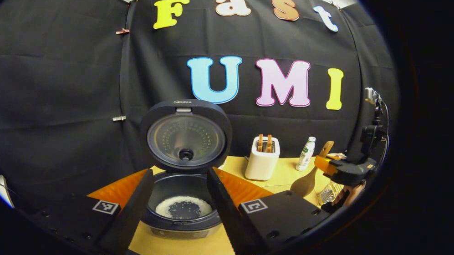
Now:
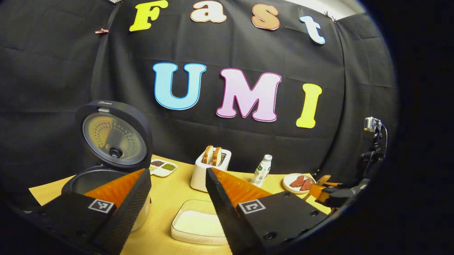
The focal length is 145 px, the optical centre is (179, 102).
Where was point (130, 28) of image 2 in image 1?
[154, 26]
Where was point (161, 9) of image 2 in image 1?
[183, 5]
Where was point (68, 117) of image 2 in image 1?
[101, 123]
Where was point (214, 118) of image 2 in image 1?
[254, 108]
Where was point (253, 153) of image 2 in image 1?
[294, 138]
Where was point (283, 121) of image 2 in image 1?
[315, 105]
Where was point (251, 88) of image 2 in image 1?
[285, 76]
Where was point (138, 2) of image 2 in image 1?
[156, 0]
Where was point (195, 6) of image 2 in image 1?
[217, 0]
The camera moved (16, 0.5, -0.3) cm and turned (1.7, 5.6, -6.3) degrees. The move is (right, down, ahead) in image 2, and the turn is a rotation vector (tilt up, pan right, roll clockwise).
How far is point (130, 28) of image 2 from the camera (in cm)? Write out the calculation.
Same point in image 1: (154, 26)
Lens distortion: too large to triangulate
Depth by eye ≈ 92.1 cm
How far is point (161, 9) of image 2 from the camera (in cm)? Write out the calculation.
Same point in image 1: (183, 5)
Lens distortion: too large to triangulate
Depth by eye ≈ 85.1 cm
